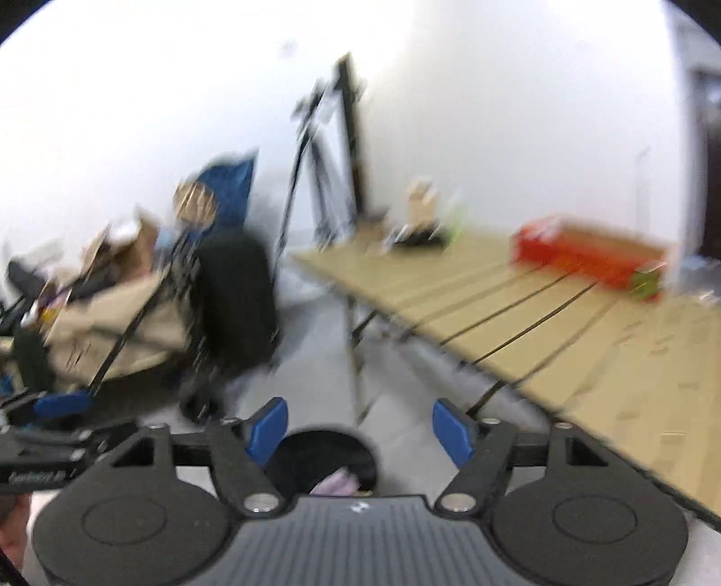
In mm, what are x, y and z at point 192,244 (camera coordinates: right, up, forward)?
(-641, 300, 1127)

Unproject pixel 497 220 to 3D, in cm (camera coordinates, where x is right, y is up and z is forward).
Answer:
(90.9, 69.7, 206.1)

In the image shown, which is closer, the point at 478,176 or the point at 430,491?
the point at 430,491

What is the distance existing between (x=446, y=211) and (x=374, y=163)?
110.8cm

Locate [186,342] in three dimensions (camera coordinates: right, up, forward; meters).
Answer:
(-0.538, -0.057, 0.925)

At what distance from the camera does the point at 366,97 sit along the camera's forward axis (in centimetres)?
278.0

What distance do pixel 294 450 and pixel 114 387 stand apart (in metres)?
1.22

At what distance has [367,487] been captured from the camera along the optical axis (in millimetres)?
622

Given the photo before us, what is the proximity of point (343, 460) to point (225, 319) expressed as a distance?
723 millimetres

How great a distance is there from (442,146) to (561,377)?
2406 mm

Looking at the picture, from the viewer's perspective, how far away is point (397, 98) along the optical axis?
2419 mm

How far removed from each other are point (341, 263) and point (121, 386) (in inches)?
49.72

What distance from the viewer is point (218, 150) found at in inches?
47.62

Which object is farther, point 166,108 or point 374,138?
point 374,138

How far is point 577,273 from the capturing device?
0.54 m

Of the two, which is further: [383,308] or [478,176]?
[478,176]

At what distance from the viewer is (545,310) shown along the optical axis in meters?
0.45

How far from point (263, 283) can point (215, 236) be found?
25.1 cm

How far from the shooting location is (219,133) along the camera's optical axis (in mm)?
1180

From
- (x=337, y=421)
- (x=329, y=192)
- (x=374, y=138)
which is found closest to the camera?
(x=337, y=421)

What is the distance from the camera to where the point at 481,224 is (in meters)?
2.20

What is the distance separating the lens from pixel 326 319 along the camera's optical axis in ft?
5.35

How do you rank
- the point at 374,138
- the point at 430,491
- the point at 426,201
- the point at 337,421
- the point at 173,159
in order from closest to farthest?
1. the point at 430,491
2. the point at 426,201
3. the point at 337,421
4. the point at 173,159
5. the point at 374,138
